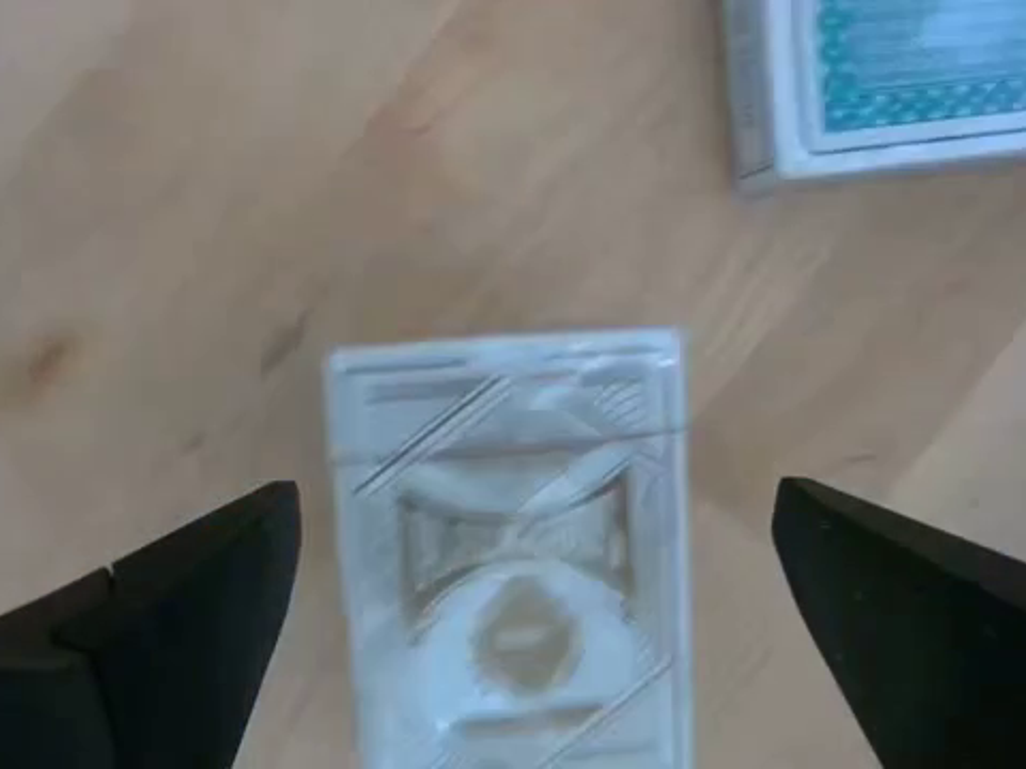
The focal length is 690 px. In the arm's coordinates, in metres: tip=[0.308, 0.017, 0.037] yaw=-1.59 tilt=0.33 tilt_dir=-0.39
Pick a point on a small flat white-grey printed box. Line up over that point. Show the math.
Small flat white-grey printed box: pixel (509, 543)
Spot straight below the gripper: (512, 482)
Error right in the image ≈ 0.000 m
Error up in the image ≈ -0.012 m
Image right, in the arm's axes = (cos(yaw), sin(yaw)) = (cos(-1.59), sin(-1.59)) = (-0.019, -1.000)
Image up, in the arm's axes = (-sin(yaw), cos(yaw)) = (1.000, -0.019)
Move = error right × image right + error up × image up = 0.000 × (-0.019, -1.000) + (-0.012) × (1.000, -0.019) = (-0.012, 0.000) m
Goal = tip + move = (0.308, 0.017) + (-0.012, 0.000) = (0.296, 0.017) m
Distance to move = √((-0.012)² + 0.000²) = 0.012 m
Lined up before moving (within 0.02 m)? 0.012 < 0.02, so yes
